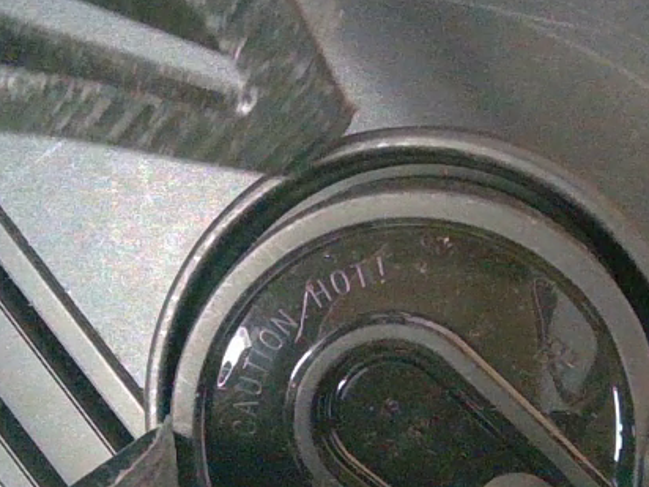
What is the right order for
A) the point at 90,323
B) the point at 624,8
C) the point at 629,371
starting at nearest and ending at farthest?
the point at 629,371 < the point at 624,8 < the point at 90,323

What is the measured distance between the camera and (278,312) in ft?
0.29

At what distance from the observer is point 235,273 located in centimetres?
8.7

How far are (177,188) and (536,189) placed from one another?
13.9 centimetres

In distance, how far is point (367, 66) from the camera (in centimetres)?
19.4

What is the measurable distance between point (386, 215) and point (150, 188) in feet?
0.46

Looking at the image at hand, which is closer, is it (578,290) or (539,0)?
(578,290)

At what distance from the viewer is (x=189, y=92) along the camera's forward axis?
0.08m

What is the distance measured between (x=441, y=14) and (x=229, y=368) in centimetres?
14.2

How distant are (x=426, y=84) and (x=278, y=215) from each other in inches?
4.29

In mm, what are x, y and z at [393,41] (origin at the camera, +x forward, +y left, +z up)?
(192, -22, 63)

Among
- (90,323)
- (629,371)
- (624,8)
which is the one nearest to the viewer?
(629,371)

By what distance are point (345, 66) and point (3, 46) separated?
5.20 inches

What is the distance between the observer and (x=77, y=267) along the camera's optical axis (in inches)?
8.39

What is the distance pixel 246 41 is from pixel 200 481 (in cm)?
6.2

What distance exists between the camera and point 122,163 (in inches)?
8.26

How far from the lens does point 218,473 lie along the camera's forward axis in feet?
0.30

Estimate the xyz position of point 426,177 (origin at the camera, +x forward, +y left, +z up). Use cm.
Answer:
(9.5, -1.6, 1.0)

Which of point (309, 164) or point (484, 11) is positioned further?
point (484, 11)

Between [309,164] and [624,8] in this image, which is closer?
[309,164]

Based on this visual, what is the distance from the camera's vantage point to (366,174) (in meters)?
0.10

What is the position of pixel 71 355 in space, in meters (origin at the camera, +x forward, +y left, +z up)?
(0.214, 0.084, -0.037)

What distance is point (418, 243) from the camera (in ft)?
0.28
